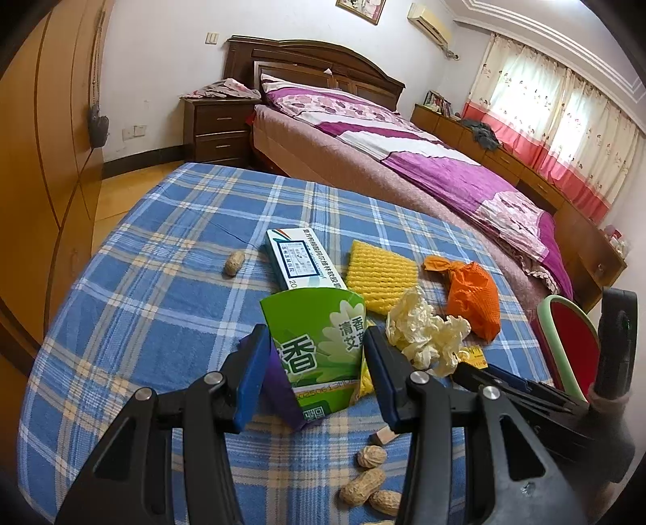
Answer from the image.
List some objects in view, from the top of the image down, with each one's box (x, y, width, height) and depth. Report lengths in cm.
bed: [225, 36, 326, 279]; 115.1 cm
brown wooden nightstand: [184, 98, 76, 70]; 129.0 cm
bed: [18, 164, 531, 361]; 18.3 cm
yellow sponge: [345, 240, 73, 75]; 23.3 cm
peanut: [224, 250, 21, 27]; 21.0 cm
orange cloth: [424, 256, 77, 86]; 21.1 cm
crumpled white paper: [386, 286, 85, 91]; 17.3 cm
yellow sponge: [350, 319, 25, 86]; 15.5 cm
small wooden block: [370, 426, 29, 20]; 13.2 cm
peanut: [357, 445, 30, 23]; 11.9 cm

